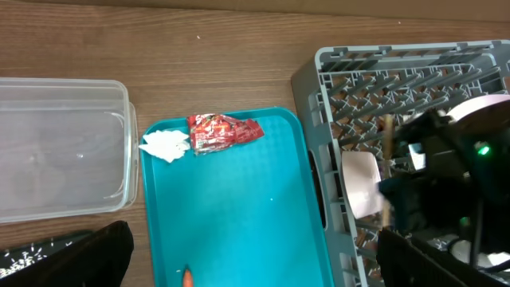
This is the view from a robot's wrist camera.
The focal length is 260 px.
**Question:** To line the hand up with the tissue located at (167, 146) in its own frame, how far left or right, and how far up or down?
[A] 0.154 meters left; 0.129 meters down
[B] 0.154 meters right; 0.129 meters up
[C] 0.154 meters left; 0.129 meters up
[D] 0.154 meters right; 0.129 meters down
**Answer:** [A]

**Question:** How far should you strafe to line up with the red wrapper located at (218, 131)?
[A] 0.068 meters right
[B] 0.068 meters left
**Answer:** [B]

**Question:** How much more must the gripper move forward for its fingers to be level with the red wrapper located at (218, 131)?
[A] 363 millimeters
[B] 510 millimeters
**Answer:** [A]

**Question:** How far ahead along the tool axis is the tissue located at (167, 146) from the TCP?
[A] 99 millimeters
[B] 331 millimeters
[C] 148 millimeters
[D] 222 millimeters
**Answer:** [B]

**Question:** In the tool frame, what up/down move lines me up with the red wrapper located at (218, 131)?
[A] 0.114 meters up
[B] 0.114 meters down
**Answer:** [B]

